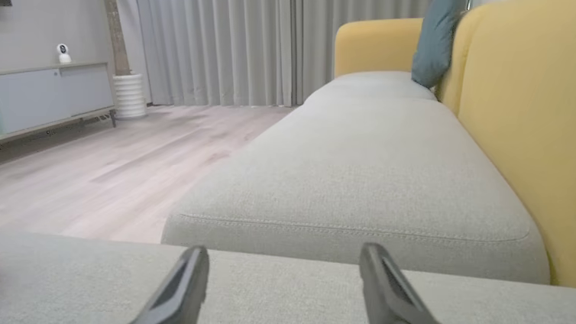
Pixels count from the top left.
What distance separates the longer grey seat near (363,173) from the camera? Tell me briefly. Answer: Somewhere near 606 mm.
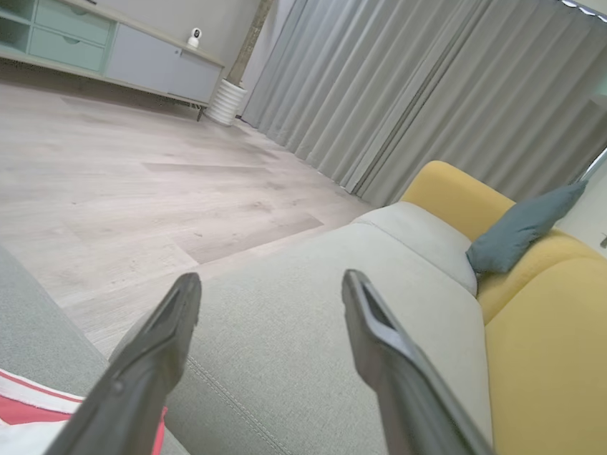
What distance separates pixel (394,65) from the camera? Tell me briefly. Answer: Somewhere near 3359 mm.
